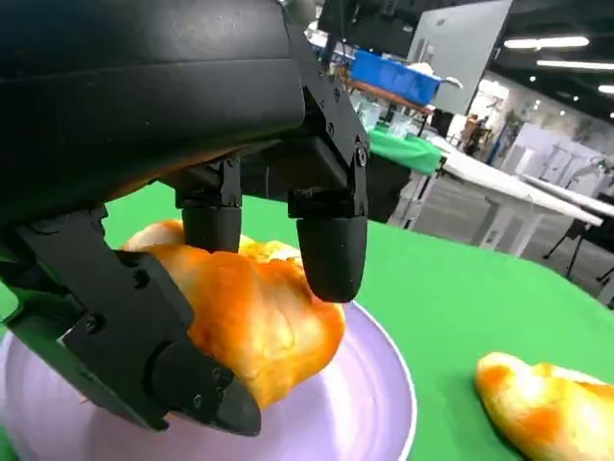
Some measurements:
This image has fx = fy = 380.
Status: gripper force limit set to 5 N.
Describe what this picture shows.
A black robotic gripper is over a golden-brown piece of bread on a light purple plate, with another piece of bread to the right on a green surface and a workspace in the background.
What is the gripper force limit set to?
The gripper force limit is set to 5 N.
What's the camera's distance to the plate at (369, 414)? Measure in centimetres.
19.9 cm
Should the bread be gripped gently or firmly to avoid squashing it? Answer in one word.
Gently
